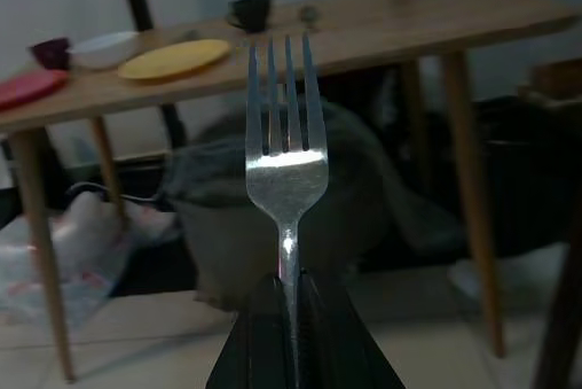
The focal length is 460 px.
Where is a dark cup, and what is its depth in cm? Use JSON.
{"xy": [252, 12], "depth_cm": 92.1}
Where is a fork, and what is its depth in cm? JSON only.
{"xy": [286, 149], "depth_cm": 12.5}
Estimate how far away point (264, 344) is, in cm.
7.9
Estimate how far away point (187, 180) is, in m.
1.081
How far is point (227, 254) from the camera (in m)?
1.048
